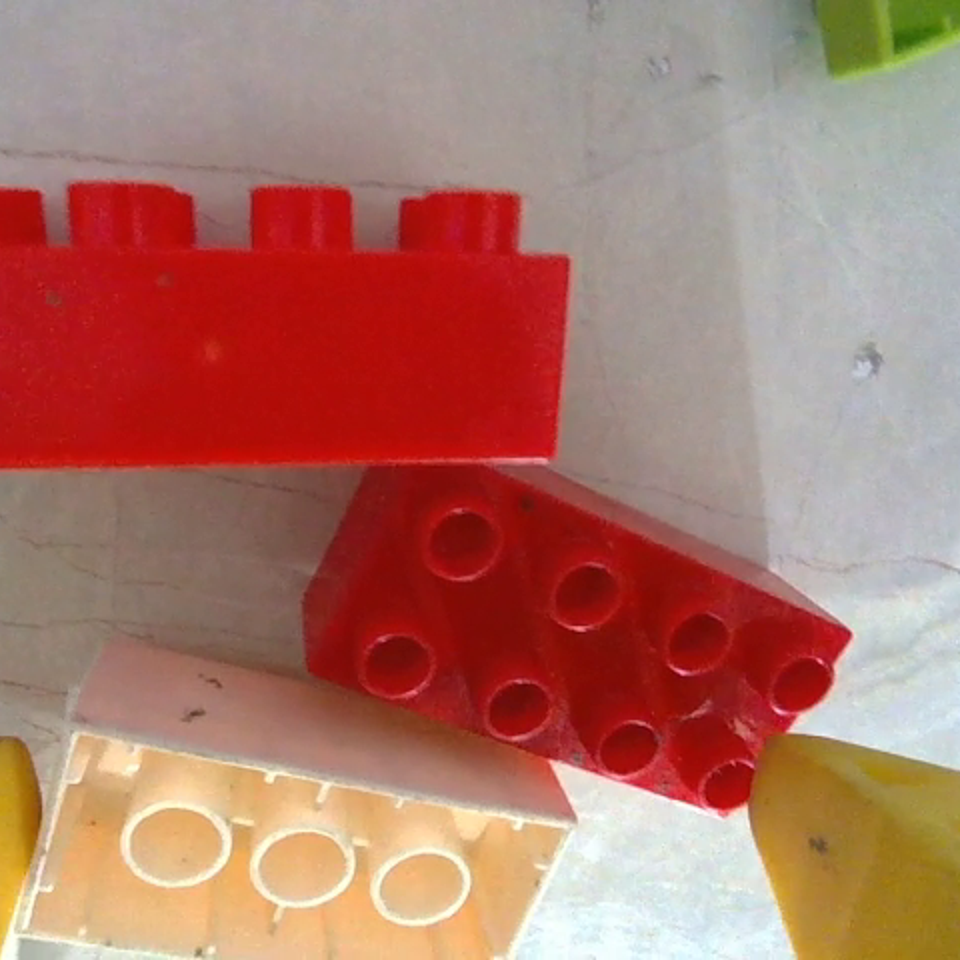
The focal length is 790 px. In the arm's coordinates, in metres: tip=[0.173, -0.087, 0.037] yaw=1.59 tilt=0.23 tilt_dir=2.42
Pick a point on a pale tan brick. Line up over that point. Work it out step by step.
Pale tan brick: at (299, 841)
Going straight down, the gripper lands at: (389, 765)
Gap right in the picture ≈ -0.011 m
Gap up in the picture ≈ -0.013 m
Picture right, in the arm's axes = (cos(yaw), sin(yaw)) = (cos(1.59), sin(1.59)) = (-0.019, 1.000)
Picture up, in the arm's axes = (-sin(yaw), cos(yaw)) = (-1.000, -0.019)
Move = gap right × picture right + gap up × picture up = -0.011 × (-0.019, 1.000) + (-0.013) × (-1.000, -0.019) = (0.013, -0.011) m
Goal = tip + move = (0.173, -0.087) + (0.013, -0.011) = (0.186, -0.098) m
Distance to move = √(0.013² + (-0.011)²) = 0.017 m
Already lined up (within 0.02 m)? 0.017 < 0.02, so yes
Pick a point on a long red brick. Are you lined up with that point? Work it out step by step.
Long red brick: at (189, 361)
Going straight down, the gripper lands at: (389, 765)
Gap right in the picture ≈ -0.019 m
Gap up in the picture ≈ 0.050 m
Picture right, in the arm's axes = (cos(yaw), sin(yaw)) = (cos(1.59), sin(1.59)) = (-0.019, 1.000)
Picture up, in the arm's axes = (-sin(yaw), cos(yaw)) = (-1.000, -0.019)
Move = gap right × picture right + gap up × picture up = -0.019 × (-0.019, 1.000) + 0.050 × (-1.000, -0.019) = (-0.050, -0.020) m
Goal = tip + move = (0.173, -0.087) + (-0.050, -0.020) = (0.123, -0.107) m
Distance to move = √((-0.050)² + (-0.020)²) = 0.054 m
Lined up (within 0.02 m)? 0.054 ≥ 0.02, so no
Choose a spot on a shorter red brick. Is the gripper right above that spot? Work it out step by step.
Shorter red brick: at (579, 651)
Going straight down, the gripper lands at: (389, 765)
Gap right in the picture ≈ 0.023 m
Gap up in the picture ≈ 0.013 m
Picture right, in the arm's axes = (cos(yaw), sin(yaw)) = (cos(1.59), sin(1.59)) = (-0.019, 1.000)
Picture up, in the arm's axes = (-sin(yaw), cos(yaw)) = (-1.000, -0.019)
Move = gap right × picture right + gap up × picture up = 0.023 × (-0.019, 1.000) + 0.013 × (-1.000, -0.019) = (-0.013, 0.023) m
Goal = tip + move = (0.173, -0.087) + (-0.013, 0.023) = (0.160, -0.064) m
Distance to move = √((-0.013)² + 0.023²) = 0.026 m
Lined up (within 0.02 m)? 0.026 ≥ 0.02, so no
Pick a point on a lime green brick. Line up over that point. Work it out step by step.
Lime green brick: at (919, 31)
Going straight down, the gripper lands at: (389, 765)
Gap right in the picture ≈ 0.058 m
Gap up in the picture ≈ 0.082 m
Picture right, in the arm's axes = (cos(yaw), sin(yaw)) = (cos(1.59), sin(1.59)) = (-0.019, 1.000)
Picture up, in the arm's axes = (-sin(yaw), cos(yaw)) = (-1.000, -0.019)
Move = gap right × picture right + gap up × picture up = 0.058 × (-0.019, 1.000) + 0.082 × (-1.000, -0.019) = (-0.083, 0.056) m
Goal = tip + move = (0.173, -0.087) + (-0.083, 0.056) = (0.090, -0.031) m
Distance to move = √((-0.083)² + 0.056²) = 0.100 m
Already lined up (within 0.02 m)? 0.100 ≥ 0.02, so no
